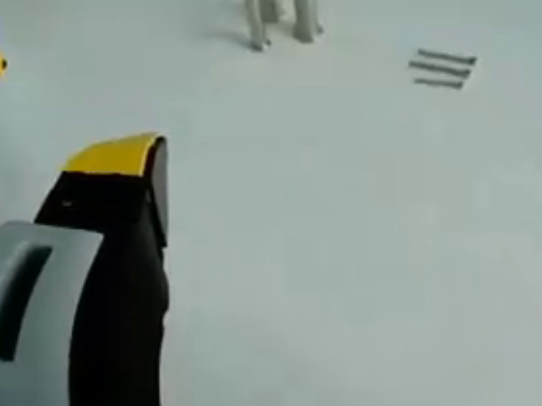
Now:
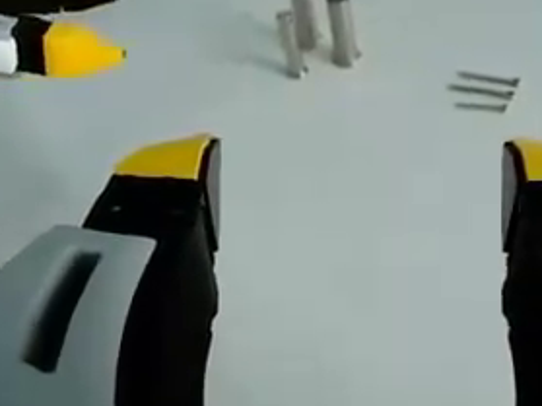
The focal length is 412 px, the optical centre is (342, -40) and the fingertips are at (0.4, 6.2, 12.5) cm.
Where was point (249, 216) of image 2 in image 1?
[211, 189]
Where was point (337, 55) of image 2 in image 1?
[299, 30]
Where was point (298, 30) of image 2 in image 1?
[262, 5]
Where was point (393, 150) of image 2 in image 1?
[353, 123]
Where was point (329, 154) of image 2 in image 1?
[290, 126]
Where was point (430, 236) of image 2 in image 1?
[391, 208]
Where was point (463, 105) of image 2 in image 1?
[423, 82]
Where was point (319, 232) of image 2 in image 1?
[280, 203]
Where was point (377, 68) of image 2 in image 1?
[339, 44]
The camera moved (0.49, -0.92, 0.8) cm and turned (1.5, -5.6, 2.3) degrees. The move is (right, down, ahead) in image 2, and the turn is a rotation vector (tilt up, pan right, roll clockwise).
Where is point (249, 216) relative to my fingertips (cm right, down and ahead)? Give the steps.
In image 1: (211, 189)
Lens distortion: too large to triangulate
Depth ≈ 21.7 cm
Right of the camera ≈ -5.8 cm
Down from the camera ≈ 16.1 cm
From the fingertips = (right, down, depth) - fingertips = (-5.8, 16.1, 21.7) - (0.4, 6.2, 12.5) = (-6.2, 9.9, 9.2) cm
Between the fingers? no
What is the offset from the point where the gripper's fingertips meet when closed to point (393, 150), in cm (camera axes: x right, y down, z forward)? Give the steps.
In image 1: (353, 123)
Lens distortion: too large to triangulate
Depth ≈ 26.0 cm
Right of the camera ≈ 3.5 cm
Down from the camera ≈ 13.1 cm
From the fingertips = (right, down, depth) - fingertips = (3.5, 13.1, 26.0) - (0.4, 6.2, 12.5) = (3.1, 6.9, 13.5) cm
Between the fingers? no
